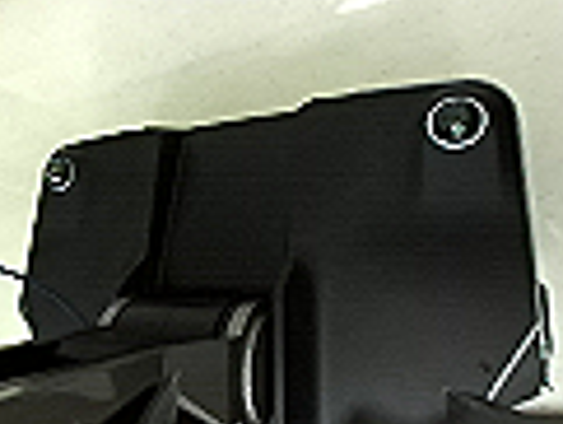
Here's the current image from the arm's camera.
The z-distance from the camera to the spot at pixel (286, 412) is 42.3 centimetres.
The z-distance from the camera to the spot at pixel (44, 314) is 58.4 centimetres.
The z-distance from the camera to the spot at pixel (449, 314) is 42.0 centimetres.
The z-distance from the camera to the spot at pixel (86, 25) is 104.8 centimetres.
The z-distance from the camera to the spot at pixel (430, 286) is 42.8 centimetres.
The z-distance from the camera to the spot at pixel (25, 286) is 60.8 centimetres.
